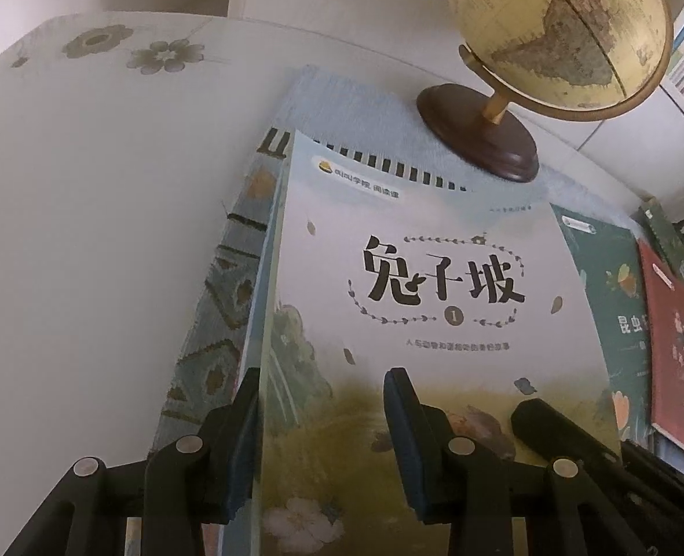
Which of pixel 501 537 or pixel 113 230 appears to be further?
pixel 113 230

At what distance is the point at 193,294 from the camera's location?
0.165m

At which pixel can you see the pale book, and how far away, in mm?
[422, 305], 157 mm

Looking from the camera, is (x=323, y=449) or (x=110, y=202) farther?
(x=110, y=202)

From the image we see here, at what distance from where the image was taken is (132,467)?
0.218ft

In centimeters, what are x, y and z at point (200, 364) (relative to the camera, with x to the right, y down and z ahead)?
(-6.4, 3.9, 14.9)

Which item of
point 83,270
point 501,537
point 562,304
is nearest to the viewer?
point 501,537

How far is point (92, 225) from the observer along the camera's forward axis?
0.166 m

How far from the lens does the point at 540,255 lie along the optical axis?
187mm

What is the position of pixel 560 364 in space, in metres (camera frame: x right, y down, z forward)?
(0.110, 0.043, 0.151)

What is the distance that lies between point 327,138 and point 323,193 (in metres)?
0.105

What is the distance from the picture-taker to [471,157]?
28.1 cm

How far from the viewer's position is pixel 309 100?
0.266 meters

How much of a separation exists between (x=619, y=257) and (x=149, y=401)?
0.417 metres

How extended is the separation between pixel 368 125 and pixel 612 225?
30.0cm

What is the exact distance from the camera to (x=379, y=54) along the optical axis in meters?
0.351

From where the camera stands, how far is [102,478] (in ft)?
0.193

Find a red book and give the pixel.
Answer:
(677, 352)

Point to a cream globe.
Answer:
(555, 10)

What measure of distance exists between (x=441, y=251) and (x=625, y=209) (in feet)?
1.390
